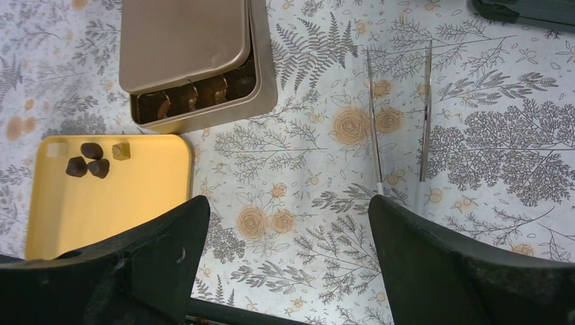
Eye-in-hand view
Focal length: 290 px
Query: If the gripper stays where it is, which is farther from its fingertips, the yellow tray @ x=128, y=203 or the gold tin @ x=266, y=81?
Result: yellow tray
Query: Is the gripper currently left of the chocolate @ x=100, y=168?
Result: No.
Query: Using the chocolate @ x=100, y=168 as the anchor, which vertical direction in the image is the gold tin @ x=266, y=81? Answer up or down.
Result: up
